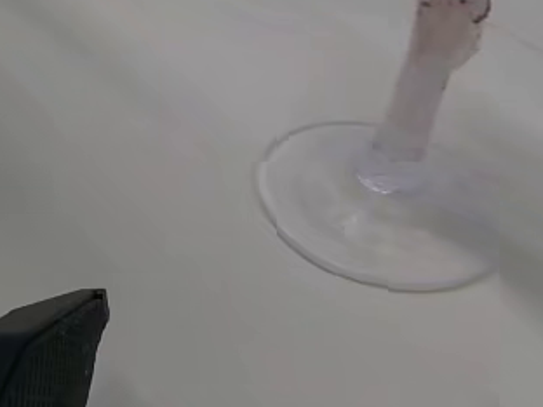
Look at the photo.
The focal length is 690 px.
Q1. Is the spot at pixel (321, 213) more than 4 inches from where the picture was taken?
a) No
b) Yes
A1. b)

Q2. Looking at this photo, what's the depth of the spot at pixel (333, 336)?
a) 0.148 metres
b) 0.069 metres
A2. a)

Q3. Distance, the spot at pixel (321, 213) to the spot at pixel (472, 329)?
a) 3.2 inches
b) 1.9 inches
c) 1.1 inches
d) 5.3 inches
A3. b)

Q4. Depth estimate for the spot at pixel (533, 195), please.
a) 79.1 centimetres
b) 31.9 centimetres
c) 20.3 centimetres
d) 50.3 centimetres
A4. c)

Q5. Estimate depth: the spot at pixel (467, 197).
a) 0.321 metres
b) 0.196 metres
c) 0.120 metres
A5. b)

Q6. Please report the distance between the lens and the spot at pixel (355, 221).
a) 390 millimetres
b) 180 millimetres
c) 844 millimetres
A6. b)

